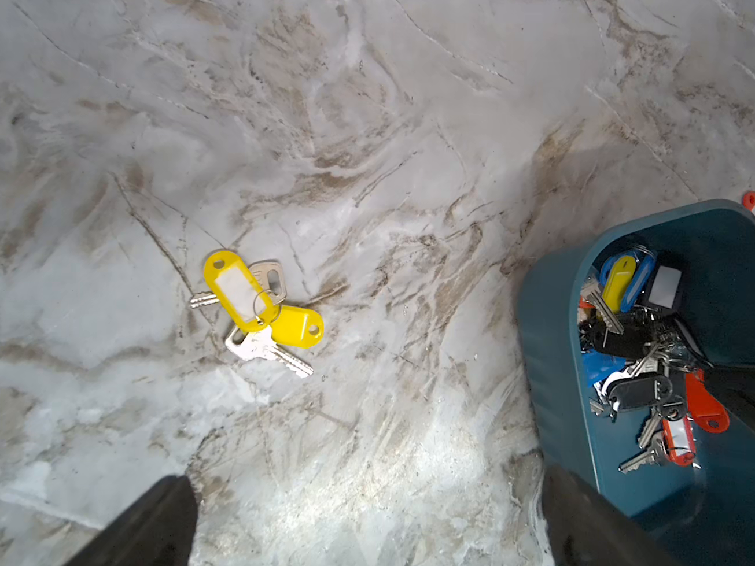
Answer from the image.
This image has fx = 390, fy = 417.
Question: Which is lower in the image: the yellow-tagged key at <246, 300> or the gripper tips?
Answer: The gripper tips are lower in the image.

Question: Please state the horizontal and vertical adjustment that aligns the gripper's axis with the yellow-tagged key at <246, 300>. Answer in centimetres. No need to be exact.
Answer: Shift 7 cm left and 2 cm down.

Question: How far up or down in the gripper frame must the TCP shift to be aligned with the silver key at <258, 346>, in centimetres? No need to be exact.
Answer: The gripper should go 5 cm down.

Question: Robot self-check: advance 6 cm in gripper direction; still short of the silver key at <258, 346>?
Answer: Yep

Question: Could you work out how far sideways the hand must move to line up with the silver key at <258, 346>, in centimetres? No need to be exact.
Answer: Should be 6 cm left.

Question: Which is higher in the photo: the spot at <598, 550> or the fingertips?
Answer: The fingertips are higher in the photo.

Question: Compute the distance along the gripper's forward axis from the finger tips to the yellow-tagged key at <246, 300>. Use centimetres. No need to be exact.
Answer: 12 cm ahead.

